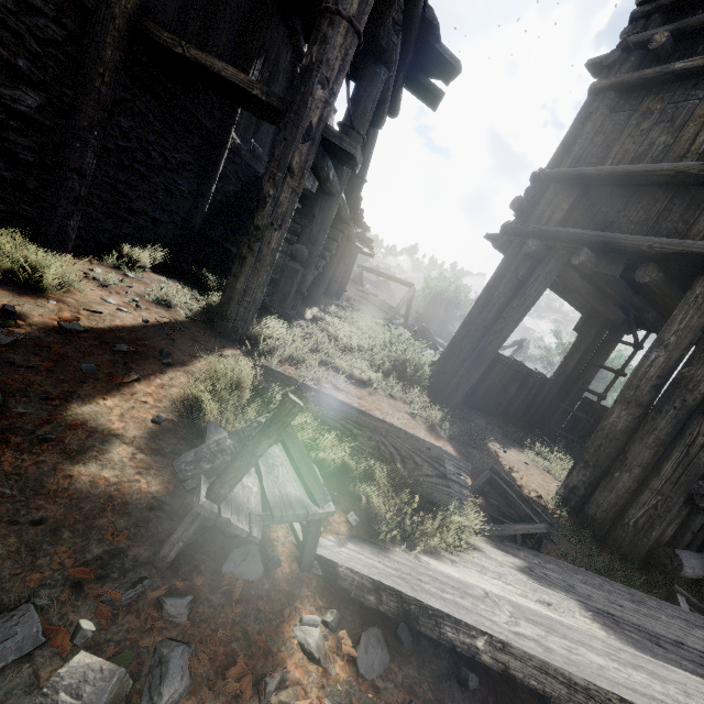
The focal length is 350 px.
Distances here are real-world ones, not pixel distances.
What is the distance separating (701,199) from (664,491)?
3085 millimetres

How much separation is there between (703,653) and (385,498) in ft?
4.83

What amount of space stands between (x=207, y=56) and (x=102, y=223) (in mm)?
2273

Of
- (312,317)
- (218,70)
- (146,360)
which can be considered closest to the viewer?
(146,360)

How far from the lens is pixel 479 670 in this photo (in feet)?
4.86

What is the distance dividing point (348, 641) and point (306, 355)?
315 centimetres

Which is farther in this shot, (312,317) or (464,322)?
(312,317)

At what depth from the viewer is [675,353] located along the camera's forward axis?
3445 millimetres

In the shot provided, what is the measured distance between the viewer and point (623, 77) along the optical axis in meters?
4.79

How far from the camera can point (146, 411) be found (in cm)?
206

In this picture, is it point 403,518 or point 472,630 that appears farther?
point 403,518

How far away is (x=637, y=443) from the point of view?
342cm

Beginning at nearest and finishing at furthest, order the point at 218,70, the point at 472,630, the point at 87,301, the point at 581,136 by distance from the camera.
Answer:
the point at 472,630, the point at 87,301, the point at 218,70, the point at 581,136

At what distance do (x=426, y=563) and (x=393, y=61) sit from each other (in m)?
6.67

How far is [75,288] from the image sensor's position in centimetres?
324

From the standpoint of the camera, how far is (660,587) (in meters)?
2.86

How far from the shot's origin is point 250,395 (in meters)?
2.70

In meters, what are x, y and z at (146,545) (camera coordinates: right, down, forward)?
(-0.77, 0.73, 1.32)

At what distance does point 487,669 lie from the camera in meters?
1.51

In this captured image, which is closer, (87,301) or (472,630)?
(472,630)

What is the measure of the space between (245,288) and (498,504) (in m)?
3.26

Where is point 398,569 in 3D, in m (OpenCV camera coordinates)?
(0.21, 0.98, 1.59)

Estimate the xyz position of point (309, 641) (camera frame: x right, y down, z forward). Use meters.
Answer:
(-0.15, 1.03, 1.26)
